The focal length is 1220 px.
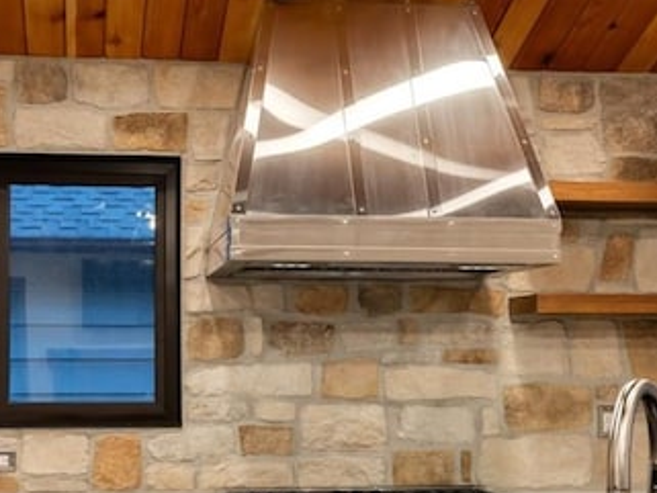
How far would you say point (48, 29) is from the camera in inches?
150

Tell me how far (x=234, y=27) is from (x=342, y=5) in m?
0.35

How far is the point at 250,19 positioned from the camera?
150 inches

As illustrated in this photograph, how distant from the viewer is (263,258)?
3.28 metres

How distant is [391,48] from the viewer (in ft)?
12.2

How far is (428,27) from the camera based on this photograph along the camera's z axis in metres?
3.78

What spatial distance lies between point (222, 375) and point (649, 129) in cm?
170

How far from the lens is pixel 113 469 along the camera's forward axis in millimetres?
3912

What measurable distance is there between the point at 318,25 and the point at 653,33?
1118 millimetres

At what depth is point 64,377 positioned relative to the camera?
4.07 m

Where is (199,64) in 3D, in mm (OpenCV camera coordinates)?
(-423, -596, 4027)

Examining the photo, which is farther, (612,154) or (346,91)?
(612,154)

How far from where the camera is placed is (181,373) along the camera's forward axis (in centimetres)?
400

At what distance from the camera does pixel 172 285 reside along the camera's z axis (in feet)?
13.3

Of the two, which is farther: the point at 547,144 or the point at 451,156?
the point at 547,144

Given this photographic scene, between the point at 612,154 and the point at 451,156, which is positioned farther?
the point at 612,154

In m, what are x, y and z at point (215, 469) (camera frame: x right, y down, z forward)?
(-0.37, 0.73, 3.95)

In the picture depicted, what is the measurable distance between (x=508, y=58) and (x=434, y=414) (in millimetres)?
1215

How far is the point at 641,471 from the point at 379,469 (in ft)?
3.10

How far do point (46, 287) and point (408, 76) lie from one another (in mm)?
1412

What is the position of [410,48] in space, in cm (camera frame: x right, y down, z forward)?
(25, -60, 373)
